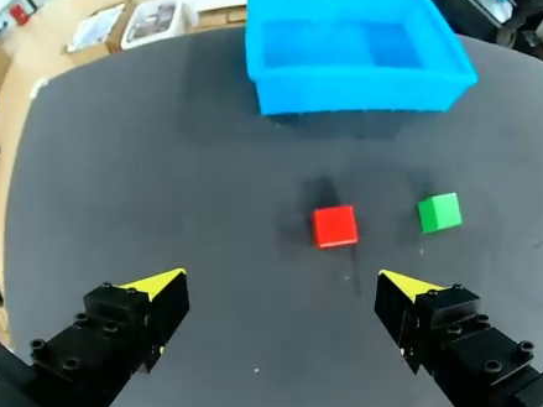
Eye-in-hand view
Which one is closer to the lens, pixel <363, 21> or pixel <359, 222>, in this image? Tell me briefly.
Answer:
Pixel <359, 222>, it seems.
Which is closer: pixel <280, 382>, pixel <157, 43>? Tell me briefly.
Answer:
Pixel <280, 382> is closer.
Pixel <393, 231> or pixel <299, 20>, which one's closer? Tell me briefly.
Answer:
Pixel <393, 231> is closer.
What's the distance from my viewpoint to pixel <487, 118>? Roughly is fine. Tell me briefly.
Answer:
Looks like 10 inches.
